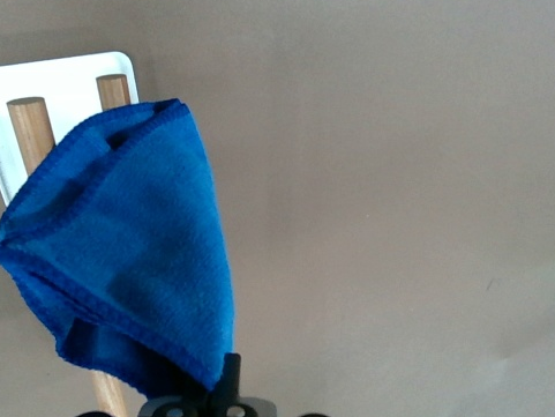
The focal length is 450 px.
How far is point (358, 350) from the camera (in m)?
0.56
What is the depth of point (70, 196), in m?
0.14
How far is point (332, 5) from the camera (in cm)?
37.0
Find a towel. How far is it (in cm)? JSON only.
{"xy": [107, 240], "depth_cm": 13.7}
